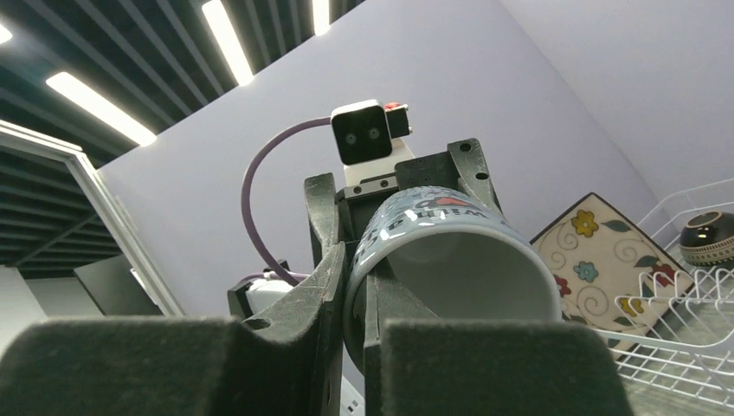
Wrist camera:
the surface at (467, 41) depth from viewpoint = 35 inches
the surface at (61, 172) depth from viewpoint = 124 inches
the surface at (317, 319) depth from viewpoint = 3 inches
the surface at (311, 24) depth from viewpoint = 120 inches
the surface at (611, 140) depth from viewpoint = 34 inches
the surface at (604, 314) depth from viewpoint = 23 inches
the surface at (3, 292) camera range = 130 inches
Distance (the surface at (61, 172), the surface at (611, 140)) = 155 inches
